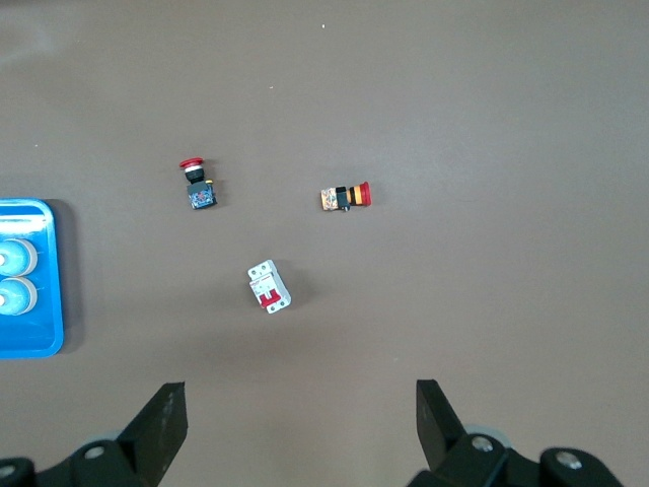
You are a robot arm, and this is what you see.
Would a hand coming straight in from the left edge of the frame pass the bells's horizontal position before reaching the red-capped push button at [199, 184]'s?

yes

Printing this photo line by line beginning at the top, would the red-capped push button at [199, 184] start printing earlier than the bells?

yes

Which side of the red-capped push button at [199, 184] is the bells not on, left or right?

right

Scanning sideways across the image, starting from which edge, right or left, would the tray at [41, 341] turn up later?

right

